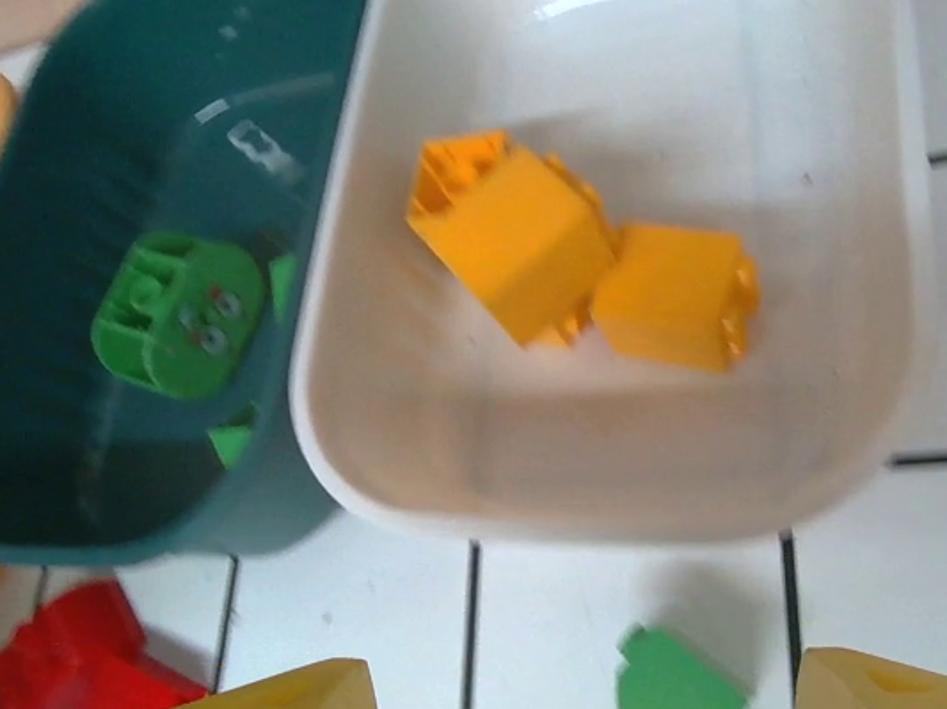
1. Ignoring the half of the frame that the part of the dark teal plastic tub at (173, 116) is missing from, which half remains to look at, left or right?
left
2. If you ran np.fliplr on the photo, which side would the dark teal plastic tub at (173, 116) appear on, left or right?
right
